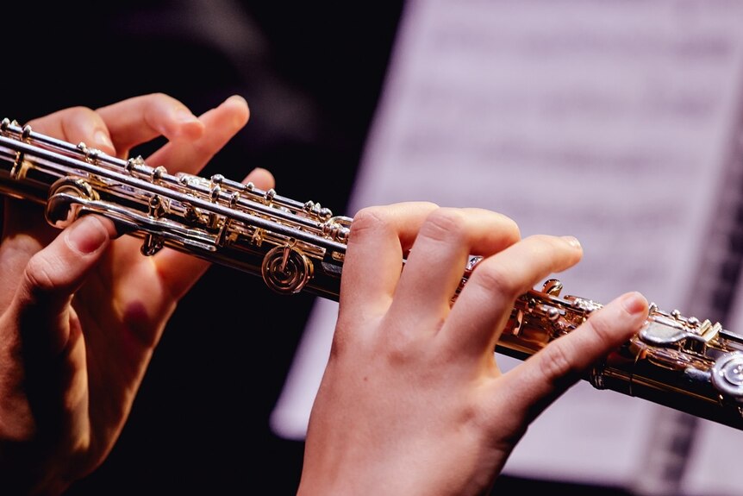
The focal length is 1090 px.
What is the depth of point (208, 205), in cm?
35.7
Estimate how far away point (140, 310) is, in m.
0.419
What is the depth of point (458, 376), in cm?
29.2
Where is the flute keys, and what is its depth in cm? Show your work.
Location: (286, 269)
Endpoints: (262, 264), (311, 275)
Size in pixels = sqrt((311 - 262)^2 + (275 - 264)^2) = 50 px
Real size ≈ 1.6 cm
Depth = focal length * real size / size in pixels = 1090 * 1.6 / 50 = 34.9 cm
